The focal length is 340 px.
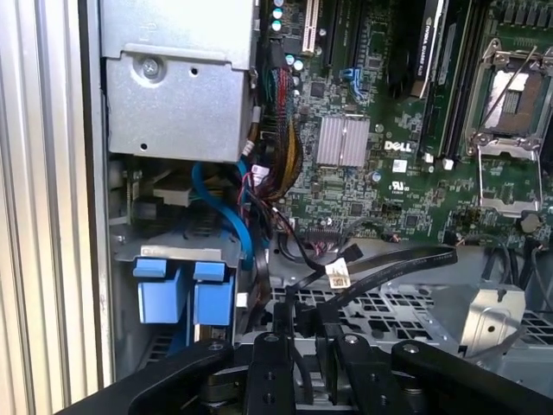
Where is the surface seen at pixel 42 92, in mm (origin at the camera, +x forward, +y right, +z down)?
(302, -210, -106)

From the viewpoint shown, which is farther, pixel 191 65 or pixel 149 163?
pixel 149 163

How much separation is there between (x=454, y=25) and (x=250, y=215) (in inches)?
8.88

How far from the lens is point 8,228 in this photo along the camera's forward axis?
0.329 metres

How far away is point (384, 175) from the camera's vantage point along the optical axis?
1.056 feet

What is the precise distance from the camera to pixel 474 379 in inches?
3.63

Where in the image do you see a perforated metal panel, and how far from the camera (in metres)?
[389, 312], 0.325 metres

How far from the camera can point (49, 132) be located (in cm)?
31.1

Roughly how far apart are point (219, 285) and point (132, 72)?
0.385 feet

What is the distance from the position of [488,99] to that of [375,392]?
31.5 cm

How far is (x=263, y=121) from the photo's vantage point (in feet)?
0.983

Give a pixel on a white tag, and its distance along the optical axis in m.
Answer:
(338,274), 0.214 m

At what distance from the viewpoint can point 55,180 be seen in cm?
32.2

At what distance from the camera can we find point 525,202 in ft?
1.007

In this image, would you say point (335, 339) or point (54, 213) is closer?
point (335, 339)

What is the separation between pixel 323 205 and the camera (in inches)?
12.84

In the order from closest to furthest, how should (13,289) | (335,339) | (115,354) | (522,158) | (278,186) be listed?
1. (335,339)
2. (115,354)
3. (278,186)
4. (522,158)
5. (13,289)

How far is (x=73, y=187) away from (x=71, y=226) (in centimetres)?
4.0

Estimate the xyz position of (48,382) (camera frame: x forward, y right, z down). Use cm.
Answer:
(37.7, -25.5, 19.1)
